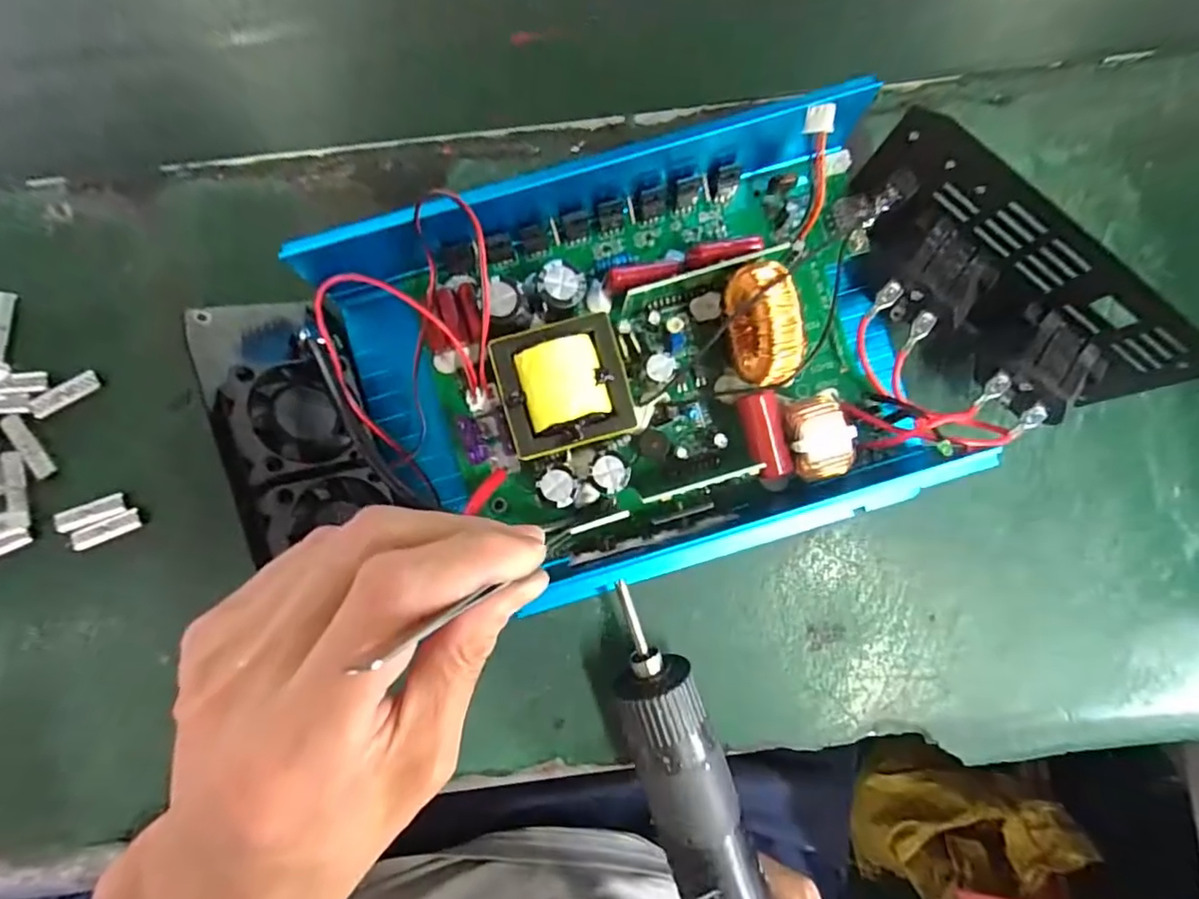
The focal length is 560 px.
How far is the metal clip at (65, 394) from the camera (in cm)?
24.1
